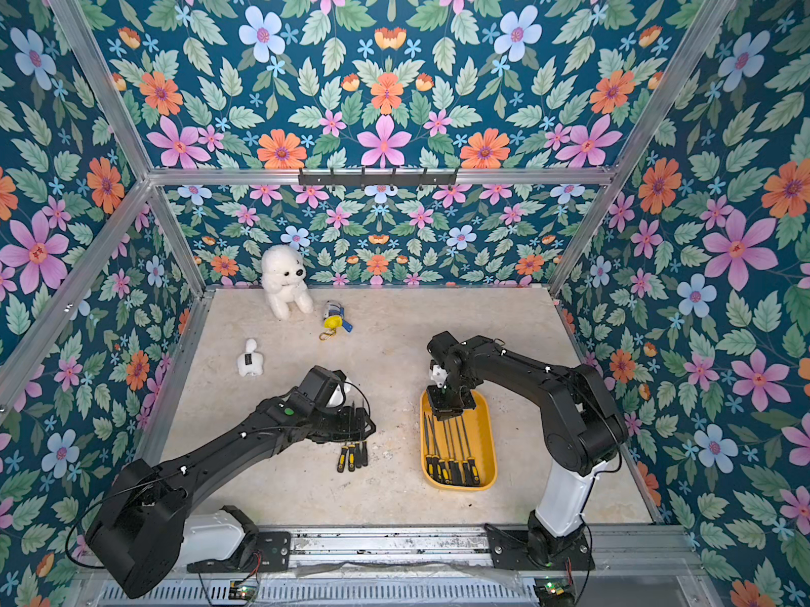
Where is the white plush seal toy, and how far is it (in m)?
(283, 271), 1.032 m
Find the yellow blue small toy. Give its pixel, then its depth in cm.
(332, 315), 109.9 cm
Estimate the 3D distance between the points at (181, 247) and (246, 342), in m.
0.357
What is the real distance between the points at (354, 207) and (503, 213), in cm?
42.7
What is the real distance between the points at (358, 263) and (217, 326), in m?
0.479
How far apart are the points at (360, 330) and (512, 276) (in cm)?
54.8
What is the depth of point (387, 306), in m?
1.185
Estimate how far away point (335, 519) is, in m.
0.800
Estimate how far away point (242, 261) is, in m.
1.184
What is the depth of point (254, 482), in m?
0.850
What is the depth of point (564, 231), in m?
1.106
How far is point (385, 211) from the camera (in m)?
1.056
